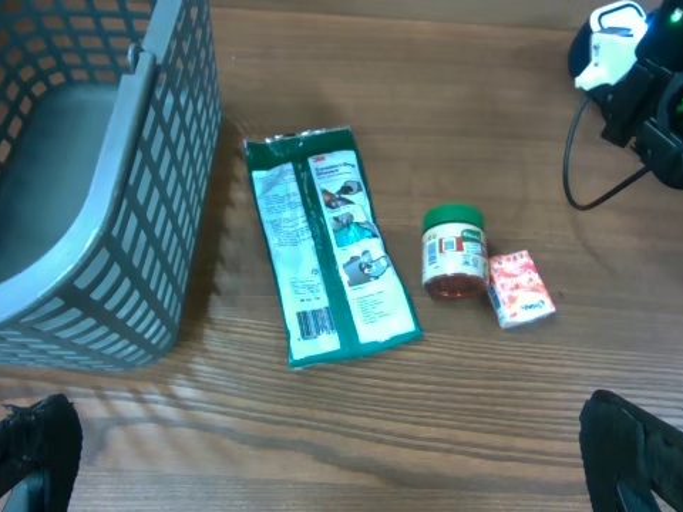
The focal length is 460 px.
Is the spot at pixel column 37, row 251 less than 250 mm from the camera? Reply YES or NO. -> NO
The spot at pixel column 37, row 251 and the spot at pixel column 652, row 246: distance (millimetres)? Number only. -> 698
The spot at pixel column 675, row 477 further away than the spot at pixel column 495, row 140? Reply YES or NO. -> NO
What's the depth to the spot at pixel column 289, row 313 (millimetres)? Number only. -> 476
Checking: how far is the spot at pixel column 467, row 491 from the spot at pixel column 676, row 454 (millimetres)? Number only. -> 405
Guess how far the spot at pixel column 676, row 454 is from the lens. Give it in millimetres. Number only. -> 69
When you look at this picture and think about how far things are from the camera, which would you say is nearer, the spot at pixel column 467, row 491 or the spot at pixel column 652, row 246? -> spot at pixel column 467, row 491
Could you work out the distance between the spot at pixel column 495, row 140 and the spot at pixel column 675, row 477 (millimetres)? Number only. -> 594
